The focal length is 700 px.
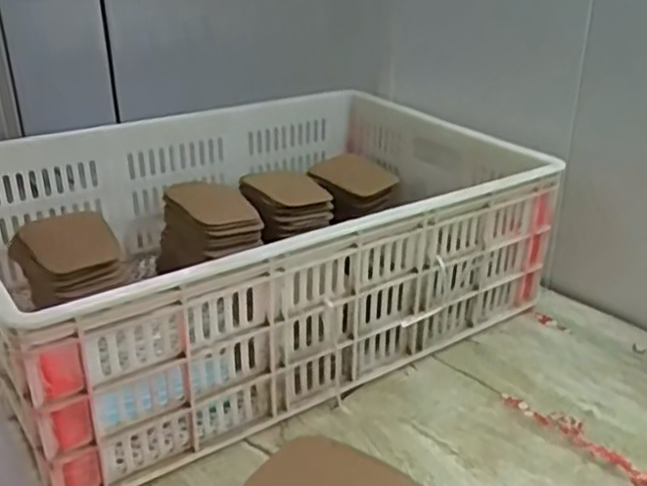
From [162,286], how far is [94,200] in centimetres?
43.9

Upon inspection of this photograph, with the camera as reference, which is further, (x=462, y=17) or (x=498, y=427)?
(x=462, y=17)

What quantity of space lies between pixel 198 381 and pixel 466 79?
93.5 cm

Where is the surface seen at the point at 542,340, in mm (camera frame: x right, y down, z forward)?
(258, 115, 811)

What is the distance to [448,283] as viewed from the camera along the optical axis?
2.471 ft

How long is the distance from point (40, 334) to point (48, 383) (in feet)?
0.141

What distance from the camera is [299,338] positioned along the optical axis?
25.69 inches

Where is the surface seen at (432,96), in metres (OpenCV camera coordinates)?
(0.211, -0.283, 1.350)

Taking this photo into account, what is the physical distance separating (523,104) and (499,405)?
0.859 m

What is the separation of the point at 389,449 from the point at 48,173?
537 millimetres

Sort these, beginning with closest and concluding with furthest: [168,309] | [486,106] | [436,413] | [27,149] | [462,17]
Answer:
[168,309]
[436,413]
[27,149]
[462,17]
[486,106]

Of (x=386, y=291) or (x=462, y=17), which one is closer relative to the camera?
(x=386, y=291)

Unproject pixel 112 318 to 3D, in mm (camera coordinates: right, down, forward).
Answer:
(-154, 56, 518)

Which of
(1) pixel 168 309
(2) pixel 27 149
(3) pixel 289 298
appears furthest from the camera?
(2) pixel 27 149

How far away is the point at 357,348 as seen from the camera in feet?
2.326

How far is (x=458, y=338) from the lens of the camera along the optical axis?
80.2 cm

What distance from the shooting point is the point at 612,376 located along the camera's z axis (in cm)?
74.7

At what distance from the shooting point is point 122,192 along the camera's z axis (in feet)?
3.079

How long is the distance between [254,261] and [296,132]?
1.711 feet

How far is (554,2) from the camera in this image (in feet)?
4.019

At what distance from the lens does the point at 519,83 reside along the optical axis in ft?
4.416

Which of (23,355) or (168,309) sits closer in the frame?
(23,355)

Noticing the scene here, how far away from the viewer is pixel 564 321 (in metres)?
0.854
